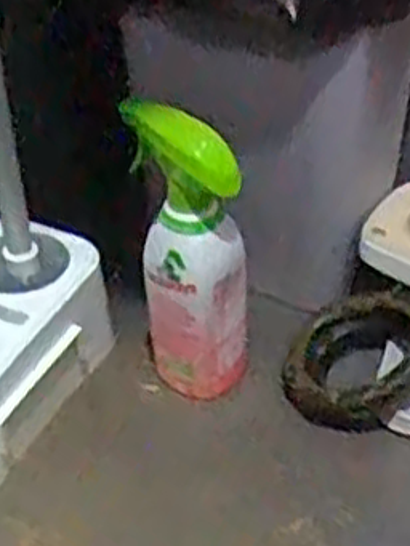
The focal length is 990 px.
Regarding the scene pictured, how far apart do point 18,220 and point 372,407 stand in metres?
0.292

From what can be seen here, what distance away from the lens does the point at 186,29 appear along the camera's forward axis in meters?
0.703

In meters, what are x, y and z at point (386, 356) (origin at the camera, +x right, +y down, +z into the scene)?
(0.141, 0.064, 0.755)

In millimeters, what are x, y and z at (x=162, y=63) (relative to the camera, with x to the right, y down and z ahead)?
(-29, -150, 736)

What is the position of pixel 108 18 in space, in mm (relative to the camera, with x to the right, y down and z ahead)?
(-69, -184, 748)

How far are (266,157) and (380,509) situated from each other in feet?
0.890

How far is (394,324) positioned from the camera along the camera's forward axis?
0.774 m

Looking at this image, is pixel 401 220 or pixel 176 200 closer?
pixel 176 200

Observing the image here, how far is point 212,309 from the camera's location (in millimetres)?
709

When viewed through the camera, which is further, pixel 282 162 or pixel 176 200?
pixel 282 162

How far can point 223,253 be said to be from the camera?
2.253 feet

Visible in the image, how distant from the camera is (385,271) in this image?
0.768 metres

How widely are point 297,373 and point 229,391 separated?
0.175 feet

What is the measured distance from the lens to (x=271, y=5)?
63.8 cm

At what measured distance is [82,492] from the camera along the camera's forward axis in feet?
2.276

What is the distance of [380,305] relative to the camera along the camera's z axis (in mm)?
773

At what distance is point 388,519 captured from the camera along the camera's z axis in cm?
67.1

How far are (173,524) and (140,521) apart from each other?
0.92 inches

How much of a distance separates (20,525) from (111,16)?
369 millimetres

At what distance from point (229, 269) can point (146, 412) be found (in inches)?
5.20
